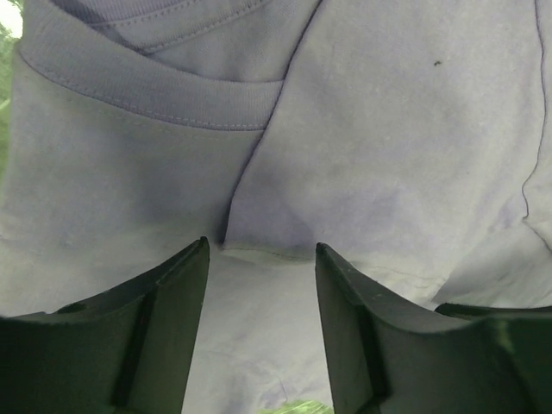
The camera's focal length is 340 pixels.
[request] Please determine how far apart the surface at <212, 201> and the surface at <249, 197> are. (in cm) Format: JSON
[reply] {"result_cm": 1.7}
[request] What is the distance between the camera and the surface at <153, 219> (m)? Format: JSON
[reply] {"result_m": 0.145}
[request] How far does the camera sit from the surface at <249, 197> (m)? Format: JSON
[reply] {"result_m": 0.157}
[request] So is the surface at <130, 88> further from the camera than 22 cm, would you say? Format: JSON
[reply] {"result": false}
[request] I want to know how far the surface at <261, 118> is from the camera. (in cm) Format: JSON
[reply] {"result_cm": 13.6}
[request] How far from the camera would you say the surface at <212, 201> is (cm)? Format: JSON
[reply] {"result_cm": 15.1}
